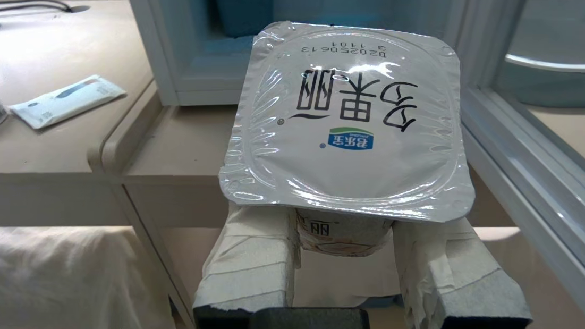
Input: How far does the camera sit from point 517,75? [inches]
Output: Somewhere near 17.2 inches.
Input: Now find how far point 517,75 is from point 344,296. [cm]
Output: About 50.7 centimeters, straight-line.
